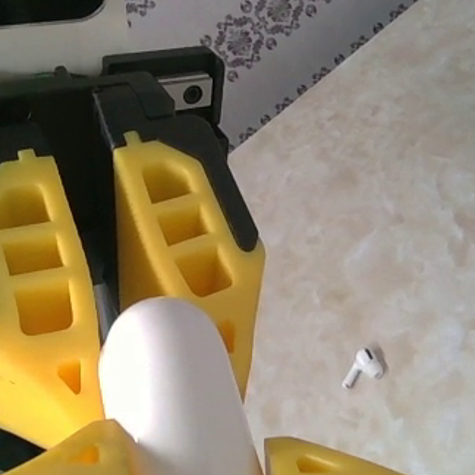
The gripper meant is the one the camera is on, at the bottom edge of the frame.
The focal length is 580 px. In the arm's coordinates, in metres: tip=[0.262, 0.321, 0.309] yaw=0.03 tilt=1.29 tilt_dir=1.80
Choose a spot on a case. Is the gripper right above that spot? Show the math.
Case: pixel (176, 430)
Where the gripper would land: (209, 463)
Offset right in the image: about 0.004 m
Offset up in the image: about -0.001 m
Image right, in the arm's axes = (cos(yaw), sin(yaw)) = (cos(0.03), sin(0.03)) = (1.000, 0.030)
Image up, in the arm's axes = (-sin(yaw), cos(yaw)) = (-0.030, 1.000)
Move = offset right * image right + offset up * image up = 0.004 * (1.000, 0.030) + (-0.001) * (-0.030, 1.000) = (0.004, -0.001) m
Target = tip + move = (0.262, 0.321) + (0.004, -0.001) = (0.266, 0.320) m
Length of the move = sqrt(0.004^2 + (-0.001)^2) = 0.004 m
Lined up (within 0.02 m)? 0.004 < 0.02, so yes
